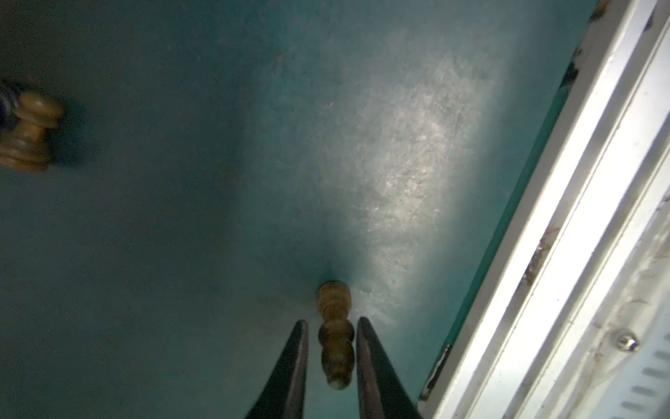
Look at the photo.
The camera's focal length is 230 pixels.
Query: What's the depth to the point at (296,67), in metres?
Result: around 0.094 m
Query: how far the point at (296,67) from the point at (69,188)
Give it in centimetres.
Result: around 10.6 cm
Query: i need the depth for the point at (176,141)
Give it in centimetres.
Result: around 9.7 cm
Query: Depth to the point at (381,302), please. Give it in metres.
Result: around 0.119 m
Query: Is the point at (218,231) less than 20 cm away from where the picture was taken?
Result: yes
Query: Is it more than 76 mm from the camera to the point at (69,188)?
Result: yes
